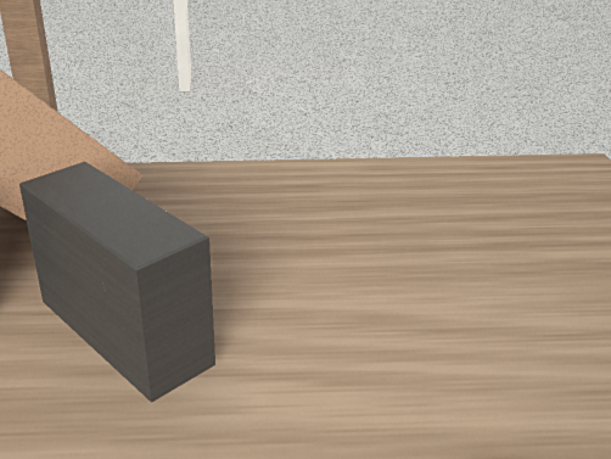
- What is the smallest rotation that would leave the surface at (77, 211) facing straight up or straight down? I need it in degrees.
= 0
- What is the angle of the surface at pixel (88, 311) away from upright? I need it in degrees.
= 0
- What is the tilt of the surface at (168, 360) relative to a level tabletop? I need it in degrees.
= 90
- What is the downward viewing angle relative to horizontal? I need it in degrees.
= 31
